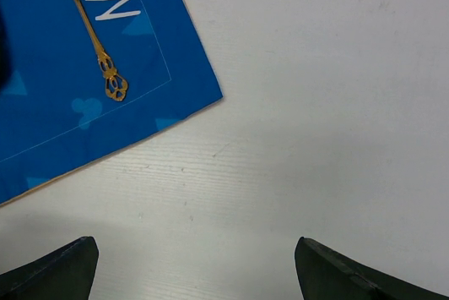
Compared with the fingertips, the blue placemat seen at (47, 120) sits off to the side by 16.0 centimetres left.
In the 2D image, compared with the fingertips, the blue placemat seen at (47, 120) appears higher.
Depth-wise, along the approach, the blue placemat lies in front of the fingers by 21.6 centimetres.
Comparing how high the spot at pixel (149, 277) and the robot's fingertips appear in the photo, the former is lower.
